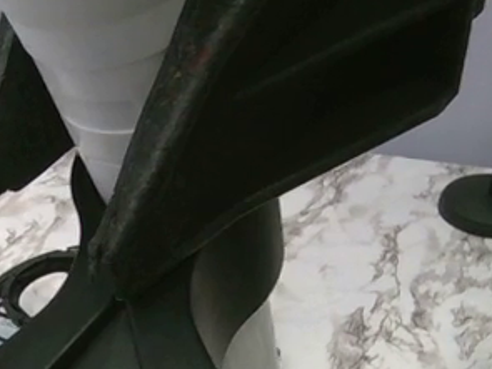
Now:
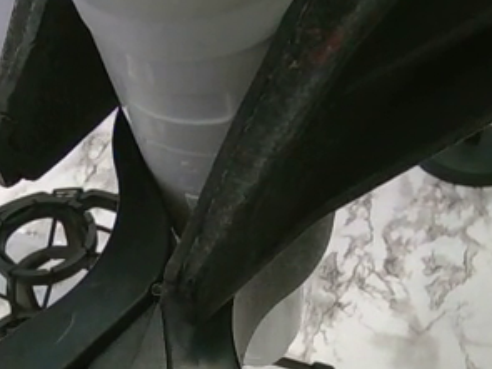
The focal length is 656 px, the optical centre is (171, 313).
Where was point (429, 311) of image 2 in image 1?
[459, 361]
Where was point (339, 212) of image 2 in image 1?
[365, 269]
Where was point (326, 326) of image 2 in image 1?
out of view
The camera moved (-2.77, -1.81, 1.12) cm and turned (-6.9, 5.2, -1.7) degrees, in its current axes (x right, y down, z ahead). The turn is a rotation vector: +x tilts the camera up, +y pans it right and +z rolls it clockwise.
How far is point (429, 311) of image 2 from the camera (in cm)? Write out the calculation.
Match in image 1: (459, 361)
Lens distortion: small
With the camera's turn undone = (459, 361) rotated by (6.9, -5.2, 1.7) degrees = (390, 289)
Disparity in x = 390 - 429 = -39 px
Pixels from centre = 390 - 171 = 219 px
Depth = (focal length · move right - pixels from centre · move ahead) / disparity = (656 · (-2.77) - 219 · 1.12) / (-39) = (-1817.12 - 245.28) / (-39) = -2062.4 / (-39) = 52.9 cm
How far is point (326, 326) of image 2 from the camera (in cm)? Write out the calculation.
Match in image 1: out of view, so can't triangulate
Depth by eye ≈ 52.9 cm
